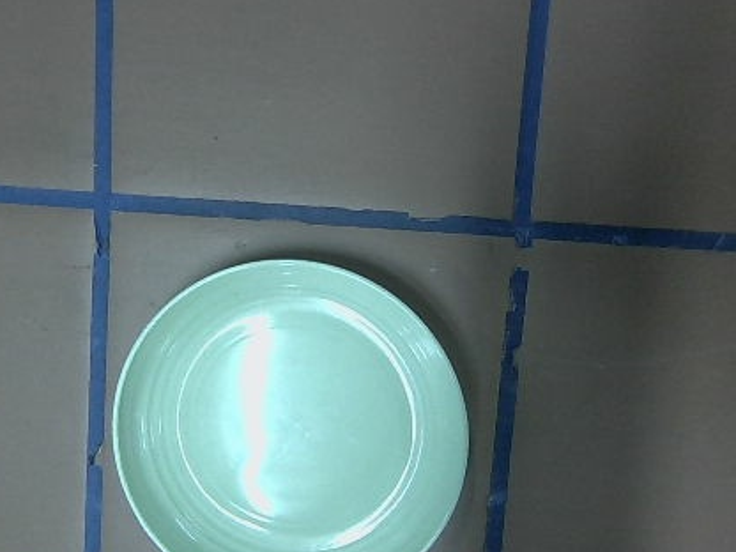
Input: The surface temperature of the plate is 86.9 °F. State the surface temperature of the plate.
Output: The plate's surface temperature is 86.9 °F.
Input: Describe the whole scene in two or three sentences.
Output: A shiny pale green plate sits on a plain grey-brown surface, with its bottom edge cut off by the frame. Strips of blue tape cross the surface in a grid, and some of them are torn or broken.
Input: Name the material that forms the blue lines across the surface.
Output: Blue adhesive tape
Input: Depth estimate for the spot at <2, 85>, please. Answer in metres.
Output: 0.468 meters
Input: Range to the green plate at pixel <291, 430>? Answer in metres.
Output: 0.482 meters
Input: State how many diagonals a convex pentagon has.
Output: A convex pentagon has five diagonals.
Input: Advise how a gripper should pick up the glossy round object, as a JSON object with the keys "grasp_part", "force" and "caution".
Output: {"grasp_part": "rim", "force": "gentle but firm", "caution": "the glossy surface may be slippery, so keep it level and lift slowly"}
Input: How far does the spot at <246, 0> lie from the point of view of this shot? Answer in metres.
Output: 0.457 meters
